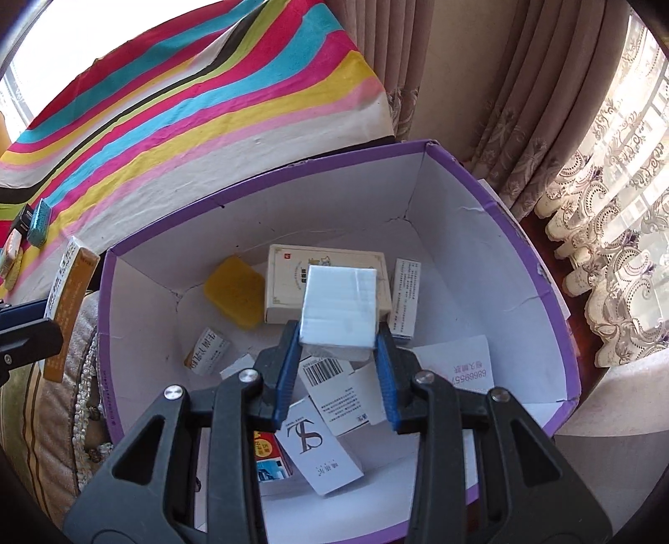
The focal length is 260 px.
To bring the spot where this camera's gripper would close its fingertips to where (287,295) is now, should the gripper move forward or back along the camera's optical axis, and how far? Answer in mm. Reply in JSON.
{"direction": "forward", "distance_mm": 49}

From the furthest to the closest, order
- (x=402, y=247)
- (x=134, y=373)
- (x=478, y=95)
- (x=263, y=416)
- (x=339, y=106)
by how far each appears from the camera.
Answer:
(x=478, y=95), (x=402, y=247), (x=339, y=106), (x=134, y=373), (x=263, y=416)

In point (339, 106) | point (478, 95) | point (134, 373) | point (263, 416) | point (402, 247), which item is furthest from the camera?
point (478, 95)

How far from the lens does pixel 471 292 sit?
0.219 meters

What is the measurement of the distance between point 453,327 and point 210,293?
0.783 feet

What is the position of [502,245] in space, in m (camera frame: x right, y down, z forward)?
(0.125, -0.012, 0.167)

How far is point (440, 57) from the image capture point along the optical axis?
18.28 inches

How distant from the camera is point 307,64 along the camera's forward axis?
25.2 cm

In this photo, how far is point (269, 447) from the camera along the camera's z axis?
0.538 ft

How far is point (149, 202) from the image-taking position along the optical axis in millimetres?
179

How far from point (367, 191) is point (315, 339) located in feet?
0.517

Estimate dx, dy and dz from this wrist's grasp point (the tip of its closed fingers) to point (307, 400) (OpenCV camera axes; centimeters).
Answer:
(-2.5, 7.2, 4.9)

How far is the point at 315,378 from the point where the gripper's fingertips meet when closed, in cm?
7.7

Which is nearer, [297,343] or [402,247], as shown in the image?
[297,343]

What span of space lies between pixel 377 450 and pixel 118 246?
285 mm

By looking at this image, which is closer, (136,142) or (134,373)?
(134,373)

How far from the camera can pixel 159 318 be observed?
20.6cm

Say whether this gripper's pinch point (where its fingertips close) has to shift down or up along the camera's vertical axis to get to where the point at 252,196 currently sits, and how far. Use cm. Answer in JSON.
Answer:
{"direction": "up", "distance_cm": 8.5}

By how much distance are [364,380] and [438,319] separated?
11.5cm

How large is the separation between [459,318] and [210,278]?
251 millimetres

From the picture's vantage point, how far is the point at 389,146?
0.602 ft

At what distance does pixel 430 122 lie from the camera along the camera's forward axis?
2.233ft

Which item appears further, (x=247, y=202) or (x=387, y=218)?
(x=387, y=218)

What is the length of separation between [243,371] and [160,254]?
0.170 metres

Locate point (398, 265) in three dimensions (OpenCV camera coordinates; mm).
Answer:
(54, 4, 228)

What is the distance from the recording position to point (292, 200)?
0.205 metres

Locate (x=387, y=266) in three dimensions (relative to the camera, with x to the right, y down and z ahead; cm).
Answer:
(5.1, 0.6, 26.4)
